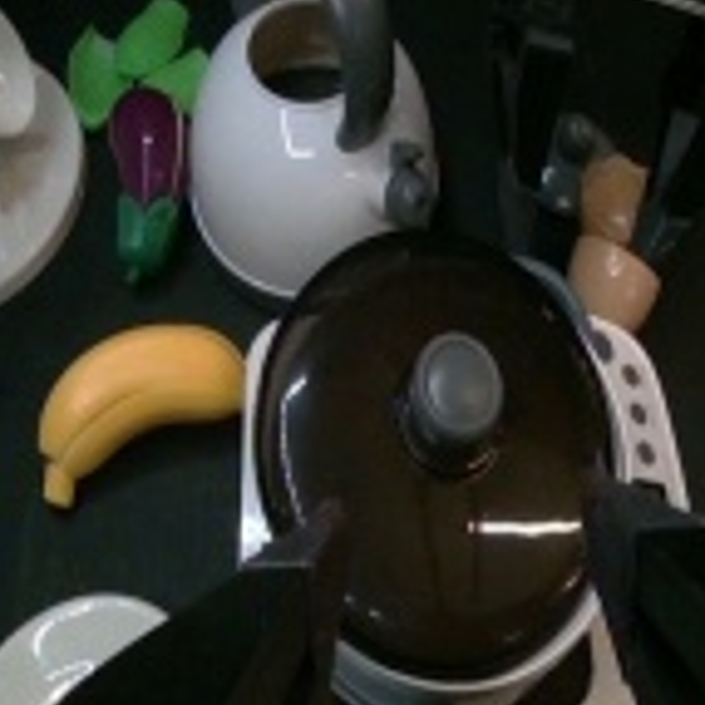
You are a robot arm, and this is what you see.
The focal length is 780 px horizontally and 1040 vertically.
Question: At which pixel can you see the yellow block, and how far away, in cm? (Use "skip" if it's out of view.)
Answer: skip

Question: What's the distance from my viewpoint to the surface at (17, 490)?
Answer: 33.1 cm.

